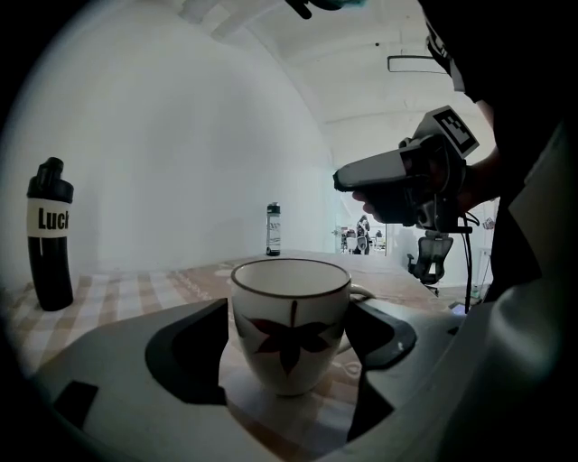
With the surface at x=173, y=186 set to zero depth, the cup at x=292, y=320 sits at -25.6cm.
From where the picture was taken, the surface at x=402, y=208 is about 14.0cm away.
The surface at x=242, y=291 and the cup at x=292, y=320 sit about 3.3cm from each other.
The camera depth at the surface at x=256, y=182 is 63.5cm.
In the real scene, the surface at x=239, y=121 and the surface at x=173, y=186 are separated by 43.8cm, point to point.
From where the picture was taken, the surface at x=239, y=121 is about 51.2cm away.
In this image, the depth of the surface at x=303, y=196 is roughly 111.6cm.
